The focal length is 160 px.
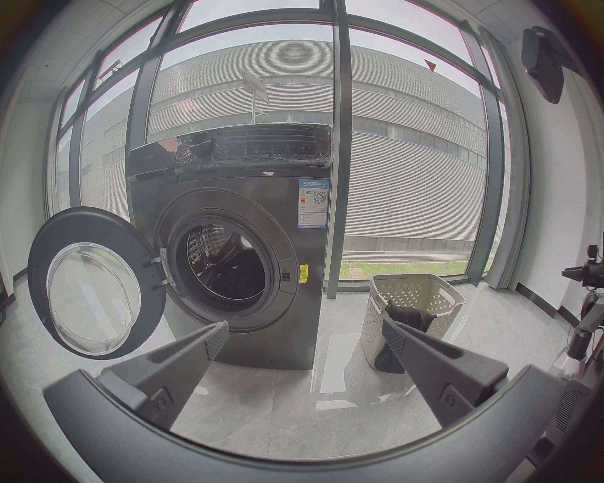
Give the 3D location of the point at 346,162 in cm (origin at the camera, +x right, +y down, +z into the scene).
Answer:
(23.5, -41.6, 79.1)

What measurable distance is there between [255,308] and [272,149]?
16.76 inches

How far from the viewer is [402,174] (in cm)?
92.0

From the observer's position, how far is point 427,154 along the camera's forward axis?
0.871m

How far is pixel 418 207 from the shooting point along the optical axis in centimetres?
99.1

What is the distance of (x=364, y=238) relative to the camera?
1.071 metres

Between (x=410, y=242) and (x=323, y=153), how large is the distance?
3.612 ft

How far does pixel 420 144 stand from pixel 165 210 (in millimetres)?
1392

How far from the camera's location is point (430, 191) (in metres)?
0.957

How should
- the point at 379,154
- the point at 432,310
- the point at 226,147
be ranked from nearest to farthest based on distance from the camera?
the point at 226,147 → the point at 432,310 → the point at 379,154

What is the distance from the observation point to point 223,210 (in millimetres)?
368

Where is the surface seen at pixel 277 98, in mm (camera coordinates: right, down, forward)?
(-147, -864, 789)

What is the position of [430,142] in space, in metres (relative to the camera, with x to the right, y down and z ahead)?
(0.893, -0.685, 0.841)

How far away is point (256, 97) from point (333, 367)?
1.489 meters

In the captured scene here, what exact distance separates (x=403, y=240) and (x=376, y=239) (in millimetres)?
227

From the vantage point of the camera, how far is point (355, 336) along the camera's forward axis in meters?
0.743

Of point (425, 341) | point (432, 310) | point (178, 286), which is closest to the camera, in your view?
point (425, 341)

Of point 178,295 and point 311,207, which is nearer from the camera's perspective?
point 311,207

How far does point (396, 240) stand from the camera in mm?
1078

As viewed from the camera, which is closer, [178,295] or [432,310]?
[178,295]

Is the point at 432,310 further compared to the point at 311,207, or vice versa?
the point at 432,310

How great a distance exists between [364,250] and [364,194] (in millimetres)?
387

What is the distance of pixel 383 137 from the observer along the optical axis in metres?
0.845
